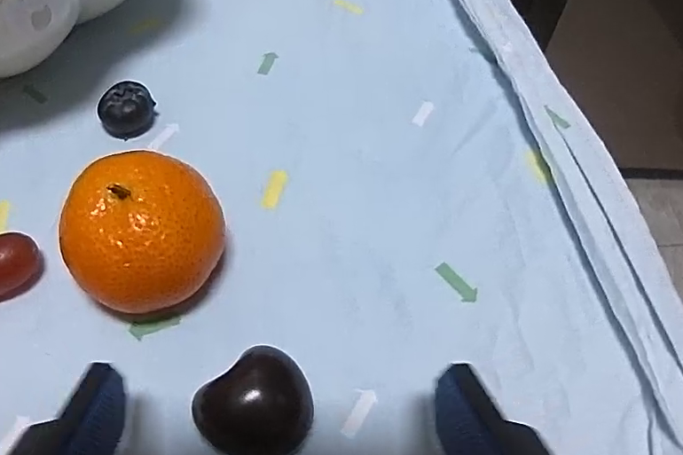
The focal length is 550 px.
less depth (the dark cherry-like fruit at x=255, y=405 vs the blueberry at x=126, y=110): the dark cherry-like fruit
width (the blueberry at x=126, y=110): 2.1 cm
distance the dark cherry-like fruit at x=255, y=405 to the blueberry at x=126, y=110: 11.6 cm
